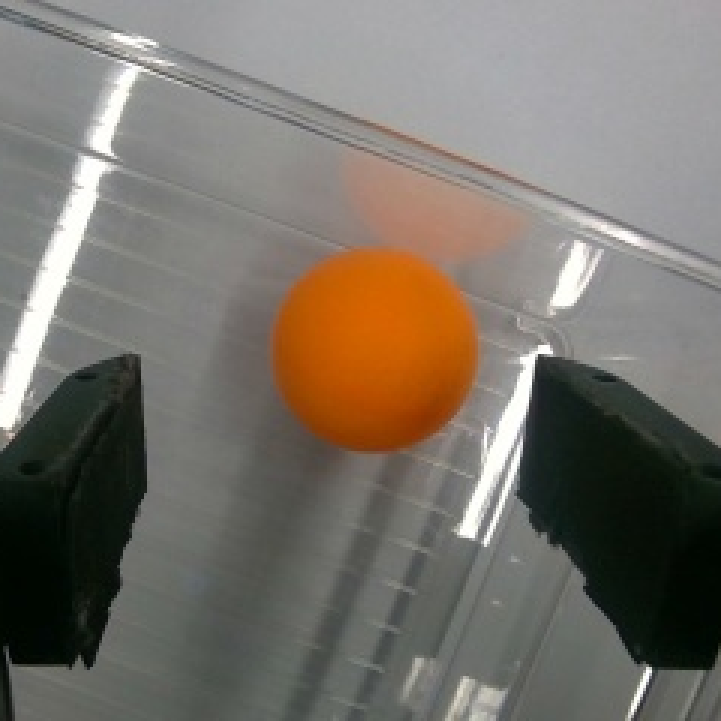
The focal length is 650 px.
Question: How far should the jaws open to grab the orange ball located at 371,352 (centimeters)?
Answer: Just about 4.0 centimeters.

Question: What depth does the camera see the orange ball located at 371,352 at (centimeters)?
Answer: The depth is 11.9 centimeters.

